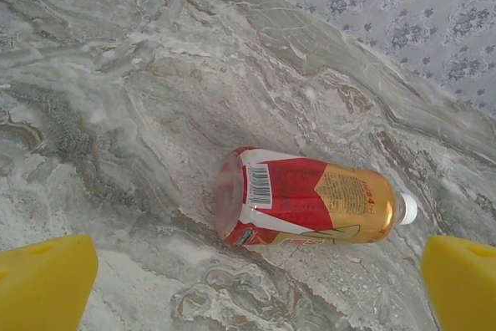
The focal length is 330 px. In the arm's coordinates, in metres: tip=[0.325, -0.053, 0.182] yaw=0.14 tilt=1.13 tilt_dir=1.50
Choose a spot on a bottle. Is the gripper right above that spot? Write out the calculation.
Bottle: pixel (307, 206)
Where the gripper would land: (157, 321)
Offset right in the image ≈ 0.082 m
Offset up in the image ≈ 0.069 m
Image right, in the arm's axes = (cos(yaw), sin(yaw)) = (cos(0.14), sin(0.14)) = (0.990, 0.140)
Image up, in the arm's axes = (-sin(yaw), cos(yaw)) = (-0.140, 0.990)
Move = offset right · image right + offset up · image up = 0.082 · (0.990, 0.140) + 0.069 · (-0.140, 0.990) = (0.072, 0.080) m
Target = tip + move = (0.325, -0.053) + (0.072, 0.080) = (0.397, 0.027) m
Length of the move = √(0.072² + 0.080²) = 0.108 m
Lined up (within 0.02 m)? 0.108 ≥ 0.02, so no
